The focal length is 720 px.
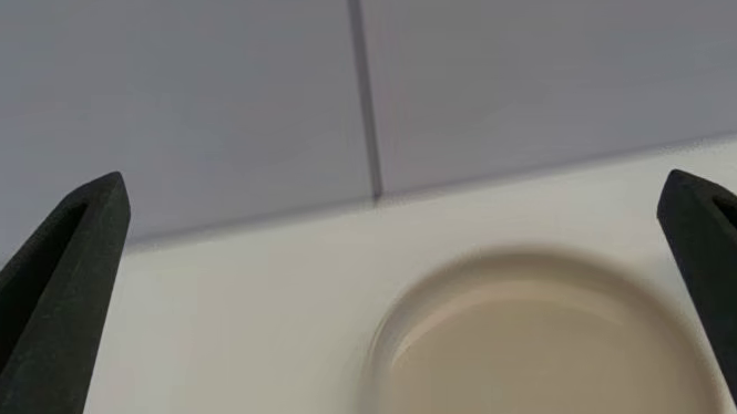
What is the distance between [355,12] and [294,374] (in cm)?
25.4

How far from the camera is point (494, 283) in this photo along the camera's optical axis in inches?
20.60

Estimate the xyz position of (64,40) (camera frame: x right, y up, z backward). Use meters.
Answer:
(-0.202, 0.110, -0.471)

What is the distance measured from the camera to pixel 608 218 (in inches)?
22.63

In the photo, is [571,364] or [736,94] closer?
[571,364]

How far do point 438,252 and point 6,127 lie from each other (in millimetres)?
334

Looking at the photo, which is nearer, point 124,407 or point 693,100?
point 124,407

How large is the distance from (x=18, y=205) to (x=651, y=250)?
1.614 feet

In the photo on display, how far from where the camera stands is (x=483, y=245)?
1.858ft

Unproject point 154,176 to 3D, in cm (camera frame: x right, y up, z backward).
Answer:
(-16.8, 2.4, -55.8)

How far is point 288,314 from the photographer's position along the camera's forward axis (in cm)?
53.5

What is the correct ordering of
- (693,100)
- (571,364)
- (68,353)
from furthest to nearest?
(693,100) → (571,364) → (68,353)

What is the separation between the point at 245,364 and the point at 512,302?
0.644 feet

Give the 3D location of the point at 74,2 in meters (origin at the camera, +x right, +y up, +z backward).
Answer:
(-0.188, 0.131, -0.455)

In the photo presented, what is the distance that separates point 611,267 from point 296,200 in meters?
0.254

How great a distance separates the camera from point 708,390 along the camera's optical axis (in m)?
0.427

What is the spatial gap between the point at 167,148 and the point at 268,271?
124 mm

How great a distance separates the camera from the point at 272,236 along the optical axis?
598 millimetres

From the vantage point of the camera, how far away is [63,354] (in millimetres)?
89

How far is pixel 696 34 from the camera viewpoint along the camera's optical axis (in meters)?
0.546

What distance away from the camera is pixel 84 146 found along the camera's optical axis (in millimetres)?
528

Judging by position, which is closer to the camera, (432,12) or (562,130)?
(432,12)

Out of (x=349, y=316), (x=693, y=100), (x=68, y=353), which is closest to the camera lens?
(x=68, y=353)
